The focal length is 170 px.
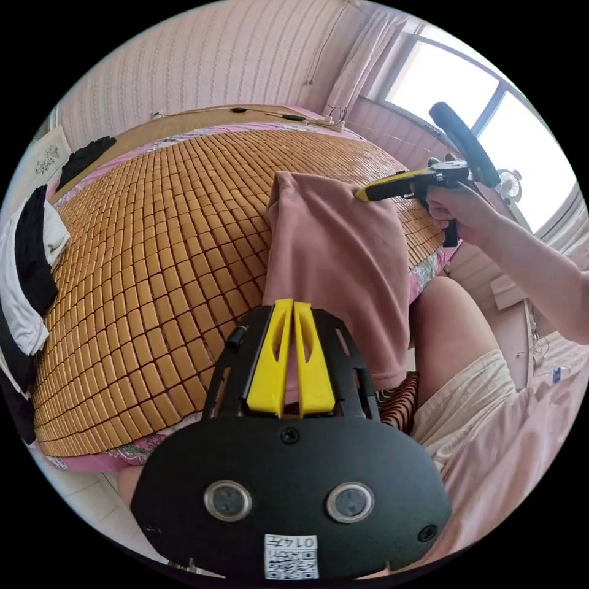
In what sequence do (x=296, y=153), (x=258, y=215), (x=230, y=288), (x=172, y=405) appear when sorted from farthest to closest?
(x=296, y=153)
(x=258, y=215)
(x=230, y=288)
(x=172, y=405)

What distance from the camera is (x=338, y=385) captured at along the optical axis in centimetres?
6.8

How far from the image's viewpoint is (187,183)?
0.306 m

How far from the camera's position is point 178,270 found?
0.221m

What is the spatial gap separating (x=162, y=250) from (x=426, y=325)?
531mm

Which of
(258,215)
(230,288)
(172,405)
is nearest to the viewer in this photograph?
(172,405)

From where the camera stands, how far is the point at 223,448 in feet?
0.131

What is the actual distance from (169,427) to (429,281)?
23.93 inches

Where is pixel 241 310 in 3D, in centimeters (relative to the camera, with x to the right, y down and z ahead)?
(-7.4, 1.3, 22.2)

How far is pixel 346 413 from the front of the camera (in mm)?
57

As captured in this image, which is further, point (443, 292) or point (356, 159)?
point (356, 159)

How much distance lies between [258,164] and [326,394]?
1.802ft

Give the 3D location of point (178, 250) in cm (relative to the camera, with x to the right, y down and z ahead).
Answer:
(-19.0, -8.0, 23.2)

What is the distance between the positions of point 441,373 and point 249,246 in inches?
15.60

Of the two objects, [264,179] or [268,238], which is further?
[264,179]

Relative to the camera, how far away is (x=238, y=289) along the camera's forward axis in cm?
23.5

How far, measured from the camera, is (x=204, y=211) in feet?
0.910

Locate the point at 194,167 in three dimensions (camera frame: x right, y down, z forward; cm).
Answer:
(-28.1, -36.1, 33.7)

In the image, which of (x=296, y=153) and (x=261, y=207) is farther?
(x=296, y=153)

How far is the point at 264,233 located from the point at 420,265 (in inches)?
15.06

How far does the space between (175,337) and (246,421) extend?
19.5 centimetres

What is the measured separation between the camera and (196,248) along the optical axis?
0.241 meters

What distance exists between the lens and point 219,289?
0.748 feet
